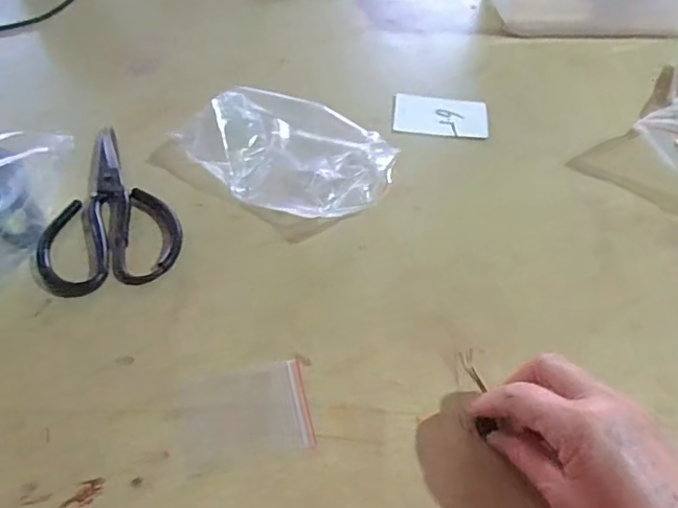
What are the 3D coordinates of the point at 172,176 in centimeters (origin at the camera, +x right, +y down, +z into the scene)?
(-14.4, -6.7, 50.1)

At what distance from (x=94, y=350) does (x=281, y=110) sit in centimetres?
25.3

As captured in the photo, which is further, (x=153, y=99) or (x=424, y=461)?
(x=153, y=99)

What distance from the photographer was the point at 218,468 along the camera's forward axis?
345 mm

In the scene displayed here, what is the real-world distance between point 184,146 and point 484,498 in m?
0.360

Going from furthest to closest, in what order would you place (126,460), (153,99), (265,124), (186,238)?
(153,99), (265,124), (186,238), (126,460)

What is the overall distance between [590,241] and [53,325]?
415 mm

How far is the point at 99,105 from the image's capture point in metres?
0.564

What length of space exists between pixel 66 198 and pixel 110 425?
0.203 metres

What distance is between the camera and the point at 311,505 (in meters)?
0.336

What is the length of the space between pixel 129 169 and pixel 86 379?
20.1cm

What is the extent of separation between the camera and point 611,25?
2.267 ft

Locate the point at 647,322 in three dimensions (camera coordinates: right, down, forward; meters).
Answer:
(0.225, 0.050, 0.424)

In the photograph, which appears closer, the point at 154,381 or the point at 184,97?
the point at 154,381

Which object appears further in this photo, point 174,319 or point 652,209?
point 652,209

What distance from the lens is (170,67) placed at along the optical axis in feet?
2.000

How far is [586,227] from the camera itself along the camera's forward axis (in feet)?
1.598

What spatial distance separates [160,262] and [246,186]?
9.7cm

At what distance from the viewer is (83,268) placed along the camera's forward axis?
43.5 centimetres

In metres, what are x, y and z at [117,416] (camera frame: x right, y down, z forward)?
(-0.138, 0.101, 0.363)

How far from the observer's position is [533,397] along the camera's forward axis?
0.321 m

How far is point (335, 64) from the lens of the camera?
2.043 ft

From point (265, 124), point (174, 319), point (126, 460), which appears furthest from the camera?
point (265, 124)
